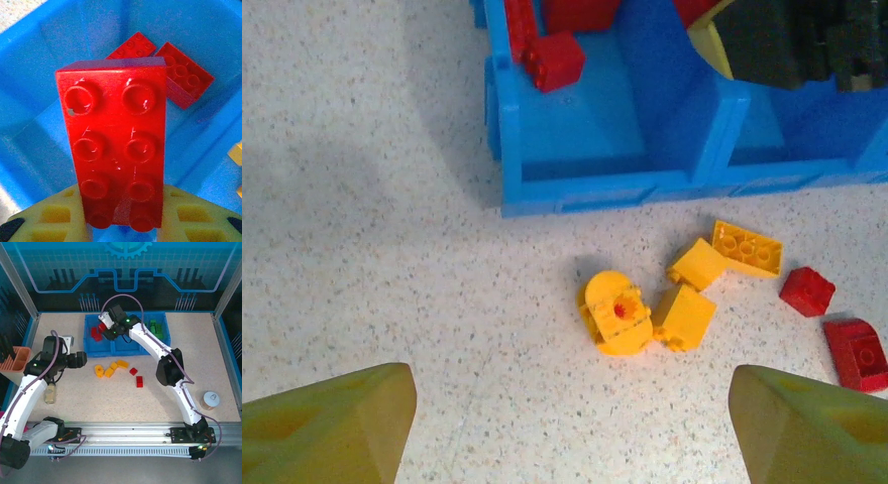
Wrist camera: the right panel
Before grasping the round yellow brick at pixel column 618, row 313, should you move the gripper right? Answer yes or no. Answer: Yes
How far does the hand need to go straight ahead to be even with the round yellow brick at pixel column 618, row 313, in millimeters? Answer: ~161 millimeters
